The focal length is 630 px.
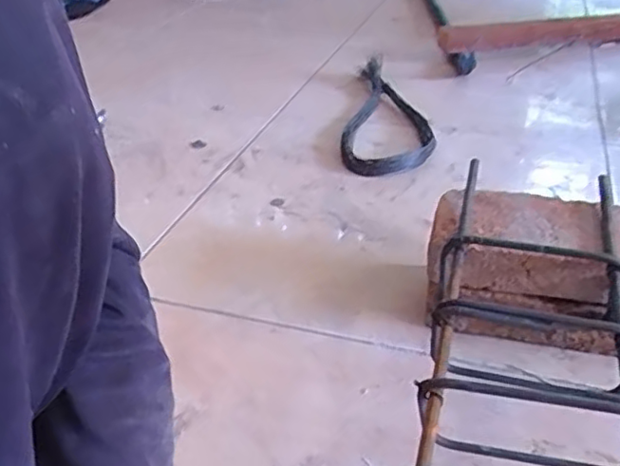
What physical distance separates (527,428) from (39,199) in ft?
1.470

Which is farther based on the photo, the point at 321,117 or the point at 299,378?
the point at 321,117

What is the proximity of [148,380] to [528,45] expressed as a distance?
114.2 centimetres

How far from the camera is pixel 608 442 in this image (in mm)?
476

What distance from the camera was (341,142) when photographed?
0.933 metres

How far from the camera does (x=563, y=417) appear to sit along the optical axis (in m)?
0.493

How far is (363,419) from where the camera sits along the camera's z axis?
51.4 centimetres

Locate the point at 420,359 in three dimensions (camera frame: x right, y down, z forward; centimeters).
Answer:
(9.9, 11.4, 56.9)

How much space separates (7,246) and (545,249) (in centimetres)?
44.7

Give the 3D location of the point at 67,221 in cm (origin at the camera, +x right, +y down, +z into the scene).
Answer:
(-6.9, -0.3, 17.6)

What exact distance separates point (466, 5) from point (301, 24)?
1.524 feet

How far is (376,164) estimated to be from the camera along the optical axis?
84.5cm

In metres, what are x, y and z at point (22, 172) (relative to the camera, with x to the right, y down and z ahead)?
(-0.071, -0.015, 0.152)

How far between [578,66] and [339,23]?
59.0 cm

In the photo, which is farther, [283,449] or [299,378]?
[299,378]

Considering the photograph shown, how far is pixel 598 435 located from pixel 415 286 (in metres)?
0.231

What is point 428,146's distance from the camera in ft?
2.968

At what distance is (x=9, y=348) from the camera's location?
17.4cm

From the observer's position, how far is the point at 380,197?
0.808 meters

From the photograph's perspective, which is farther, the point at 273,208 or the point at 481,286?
the point at 273,208

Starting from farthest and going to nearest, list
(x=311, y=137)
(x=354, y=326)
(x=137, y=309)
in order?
(x=311, y=137)
(x=354, y=326)
(x=137, y=309)

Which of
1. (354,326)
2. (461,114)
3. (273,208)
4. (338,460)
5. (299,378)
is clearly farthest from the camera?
(461,114)

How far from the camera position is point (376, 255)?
714 mm
